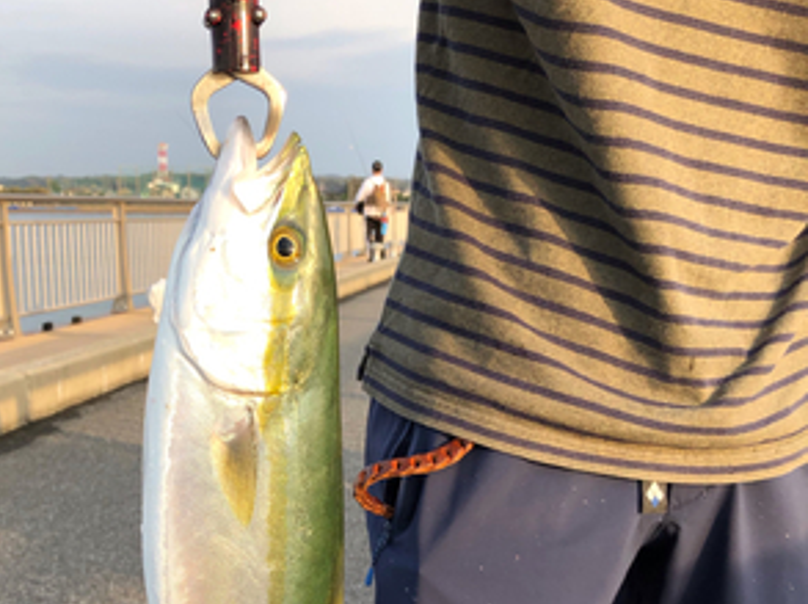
Q: distance between the fish at (249, 492) and the orange cord at (406, 470)? Give it in mm. -> 100
how far away is the orange cord at (406, 470) from the camera in this shot
Give it in mm. -> 926
